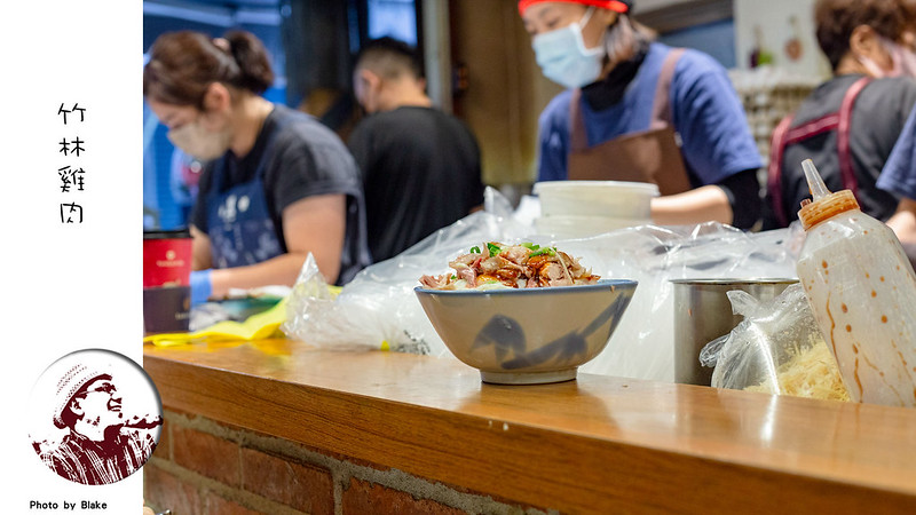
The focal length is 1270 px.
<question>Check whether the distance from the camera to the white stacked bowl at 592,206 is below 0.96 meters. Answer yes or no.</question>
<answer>no</answer>
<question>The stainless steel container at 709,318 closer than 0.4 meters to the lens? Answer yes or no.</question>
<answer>no</answer>
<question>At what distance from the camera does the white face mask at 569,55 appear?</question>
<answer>~2.0 meters</answer>
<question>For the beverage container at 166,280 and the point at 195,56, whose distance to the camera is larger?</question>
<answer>the point at 195,56</answer>
